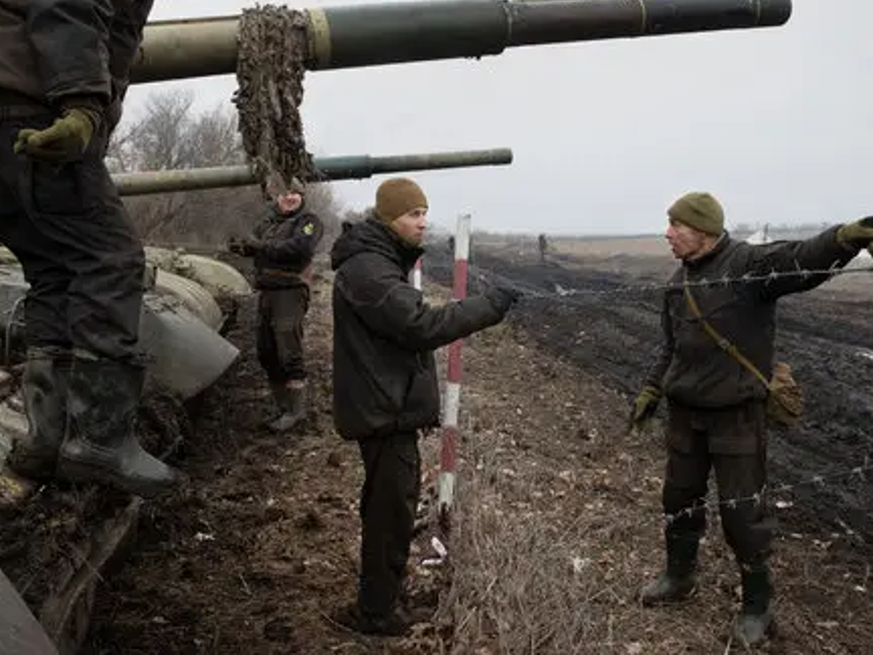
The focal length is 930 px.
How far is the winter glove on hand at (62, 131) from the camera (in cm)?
241.8
